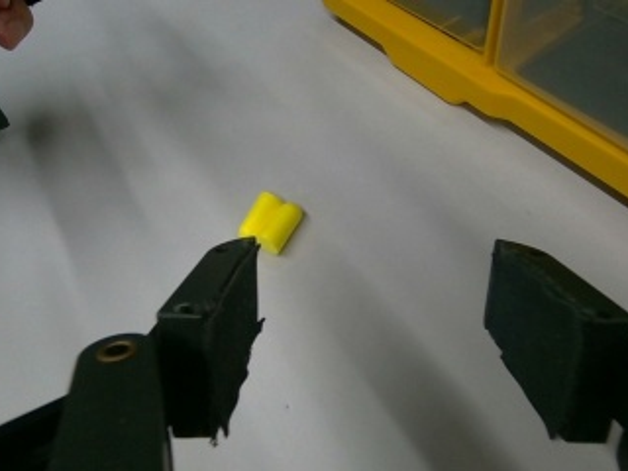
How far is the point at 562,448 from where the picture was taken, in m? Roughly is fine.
Looks like 0.13 metres.
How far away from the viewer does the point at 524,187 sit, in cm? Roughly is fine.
About 18 centimetres from the camera.
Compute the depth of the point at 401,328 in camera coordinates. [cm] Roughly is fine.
The point at 401,328 sits about 16 centimetres away.
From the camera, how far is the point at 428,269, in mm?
Close to 173 millimetres.
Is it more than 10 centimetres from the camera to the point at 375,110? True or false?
True
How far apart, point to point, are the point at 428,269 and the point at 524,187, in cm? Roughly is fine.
~6 centimetres
